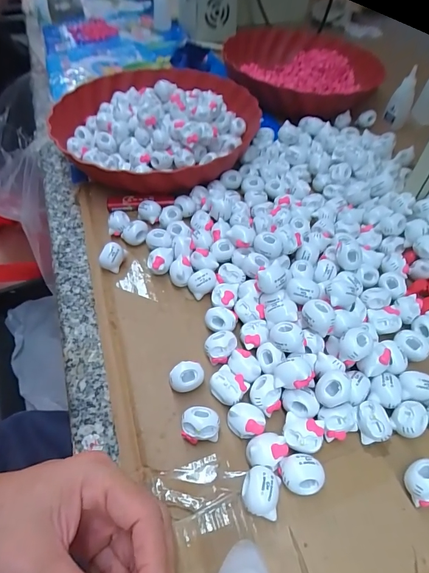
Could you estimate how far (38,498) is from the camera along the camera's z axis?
0.167 meters

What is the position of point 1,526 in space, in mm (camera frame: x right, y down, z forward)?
(-97, 109, 156)

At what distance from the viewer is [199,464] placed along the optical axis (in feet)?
0.764

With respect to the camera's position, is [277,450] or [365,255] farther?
[365,255]

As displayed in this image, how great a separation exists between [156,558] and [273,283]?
0.194 m

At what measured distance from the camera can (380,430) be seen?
23.0 centimetres

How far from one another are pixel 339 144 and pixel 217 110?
0.149 metres

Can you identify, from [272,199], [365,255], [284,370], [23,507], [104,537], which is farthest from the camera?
[272,199]

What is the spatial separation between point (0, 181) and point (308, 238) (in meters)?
0.556

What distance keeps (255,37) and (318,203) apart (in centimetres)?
39.9

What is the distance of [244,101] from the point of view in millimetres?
444

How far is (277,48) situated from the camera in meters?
0.610

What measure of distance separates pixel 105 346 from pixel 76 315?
45 millimetres

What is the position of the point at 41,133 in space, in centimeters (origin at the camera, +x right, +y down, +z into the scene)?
(-24.0, -21.2, 48.0)

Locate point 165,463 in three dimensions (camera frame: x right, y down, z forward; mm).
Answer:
(-33, 119, 232)

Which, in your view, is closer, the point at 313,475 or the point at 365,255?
the point at 313,475

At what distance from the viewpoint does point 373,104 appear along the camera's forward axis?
49.8cm

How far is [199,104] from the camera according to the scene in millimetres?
413

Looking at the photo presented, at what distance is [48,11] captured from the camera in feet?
2.435

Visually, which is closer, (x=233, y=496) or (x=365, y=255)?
(x=233, y=496)

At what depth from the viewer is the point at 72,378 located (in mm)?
273

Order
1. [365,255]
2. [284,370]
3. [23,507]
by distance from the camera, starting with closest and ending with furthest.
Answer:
[23,507], [284,370], [365,255]

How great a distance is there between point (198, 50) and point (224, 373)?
581mm
